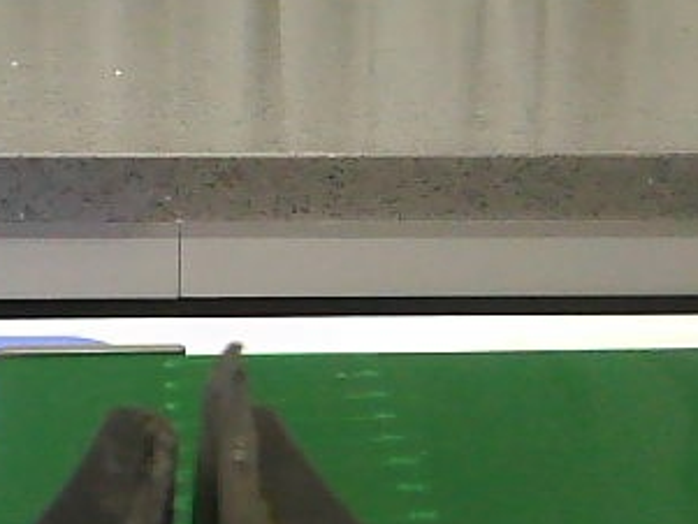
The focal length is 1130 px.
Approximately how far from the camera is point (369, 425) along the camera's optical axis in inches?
15.76

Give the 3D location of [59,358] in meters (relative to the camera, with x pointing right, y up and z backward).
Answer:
(-0.111, -0.037, -0.429)

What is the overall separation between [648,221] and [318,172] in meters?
0.184

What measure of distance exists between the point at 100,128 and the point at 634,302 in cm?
31.6

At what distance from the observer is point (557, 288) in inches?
26.02

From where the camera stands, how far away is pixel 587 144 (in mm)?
647

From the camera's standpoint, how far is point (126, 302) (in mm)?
625

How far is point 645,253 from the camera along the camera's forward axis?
2.161 ft

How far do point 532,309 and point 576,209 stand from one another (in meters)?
0.063

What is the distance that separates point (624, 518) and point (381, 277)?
29.7 cm

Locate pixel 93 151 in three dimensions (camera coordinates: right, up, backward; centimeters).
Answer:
(-13.4, 5.8, -58.6)

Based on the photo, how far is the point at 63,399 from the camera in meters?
0.404

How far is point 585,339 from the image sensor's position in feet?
2.075

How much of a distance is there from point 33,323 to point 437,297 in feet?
0.740

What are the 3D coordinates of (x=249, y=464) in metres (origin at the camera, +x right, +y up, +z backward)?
(-0.009, -0.018, -0.101)

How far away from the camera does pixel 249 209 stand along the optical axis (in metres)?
0.610

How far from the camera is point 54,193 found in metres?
0.587
